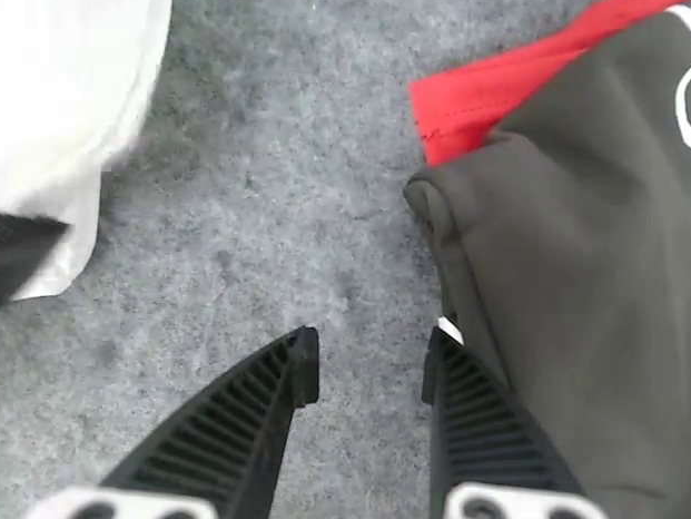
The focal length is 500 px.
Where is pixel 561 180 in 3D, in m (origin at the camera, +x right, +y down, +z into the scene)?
(0.055, -0.020, 0.128)

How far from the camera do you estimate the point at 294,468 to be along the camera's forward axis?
19.6cm

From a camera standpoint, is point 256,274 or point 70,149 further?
point 256,274

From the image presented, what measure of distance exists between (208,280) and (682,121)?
15.6cm

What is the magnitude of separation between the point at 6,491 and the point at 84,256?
0.316ft

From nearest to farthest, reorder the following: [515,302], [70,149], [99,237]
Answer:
[515,302]
[70,149]
[99,237]

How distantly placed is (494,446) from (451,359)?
33mm

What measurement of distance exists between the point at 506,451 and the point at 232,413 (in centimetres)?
5.2

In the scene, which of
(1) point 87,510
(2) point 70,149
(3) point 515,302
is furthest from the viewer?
(2) point 70,149

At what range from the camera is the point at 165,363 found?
0.19 meters

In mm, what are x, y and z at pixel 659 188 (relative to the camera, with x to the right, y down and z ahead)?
(78, -18, 125)

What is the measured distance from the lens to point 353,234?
18.8cm

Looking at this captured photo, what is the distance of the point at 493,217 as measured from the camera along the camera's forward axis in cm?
12.1

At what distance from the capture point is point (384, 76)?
0.18m

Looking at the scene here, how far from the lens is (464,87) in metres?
0.16

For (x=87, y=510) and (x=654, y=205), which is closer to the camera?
(x=87, y=510)

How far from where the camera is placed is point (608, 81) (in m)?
0.13

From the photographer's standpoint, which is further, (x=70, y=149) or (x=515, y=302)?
(x=70, y=149)

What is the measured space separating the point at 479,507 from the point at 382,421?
0.13m

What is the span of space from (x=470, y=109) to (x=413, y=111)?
0.068ft

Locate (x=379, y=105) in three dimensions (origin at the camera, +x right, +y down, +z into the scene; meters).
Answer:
(0.013, -0.057, 0.185)

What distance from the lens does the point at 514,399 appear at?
0.331 ft

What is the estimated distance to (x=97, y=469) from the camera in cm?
19.2
